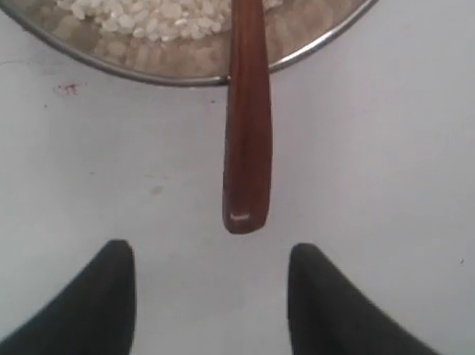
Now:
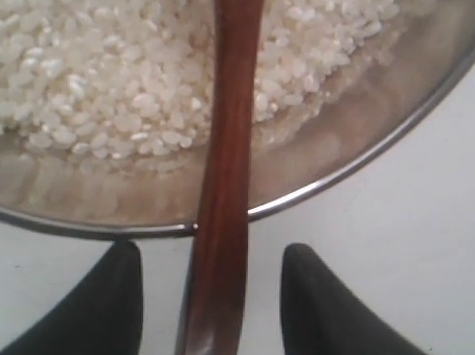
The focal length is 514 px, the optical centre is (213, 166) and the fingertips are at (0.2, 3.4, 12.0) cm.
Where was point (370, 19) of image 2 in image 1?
out of view
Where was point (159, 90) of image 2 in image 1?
out of view
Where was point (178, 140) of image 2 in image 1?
[210, 24]
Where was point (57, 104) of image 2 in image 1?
out of view
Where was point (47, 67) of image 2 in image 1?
out of view
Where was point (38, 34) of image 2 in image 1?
out of view
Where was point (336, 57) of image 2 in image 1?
out of view
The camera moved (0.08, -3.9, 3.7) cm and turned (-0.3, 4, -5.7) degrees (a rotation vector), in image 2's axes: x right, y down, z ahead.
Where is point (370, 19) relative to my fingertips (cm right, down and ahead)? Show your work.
In image 1: out of view, so can't triangulate
Depth ≈ 12.4 cm
Right of the camera = (x - centre x) * depth / focal length = (370 - 213) * 12.4 / 514 = 3.8 cm
Down from the camera = (y - centre y) * depth / focal length = (19 - 166) * 12.4 / 514 = -3.5 cm
From the fingertips = (right, down, depth) - fingertips = (3.8, -3.5, 12.4) - (0.2, 3.4, 12.0) = (3.6, -6.9, 0.4) cm
Between the fingers? no
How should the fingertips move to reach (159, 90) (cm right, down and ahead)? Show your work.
In image 1: out of view, so can't triangulate
Depth ≈ 11.5 cm
Right of the camera = (x - centre x) * depth / focal length = (159 - 213) * 11.5 / 514 = -1.2 cm
Down from the camera = (y - centre y) * depth / focal length = (90 - 166) * 11.5 / 514 = -1.7 cm
From the fingertips = (right, down, depth) - fingertips = (-1.2, -1.7, 11.5) - (0.2, 3.4, 12.0) = (-1.4, -5.1, -0.5) cm
Between the fingers? no
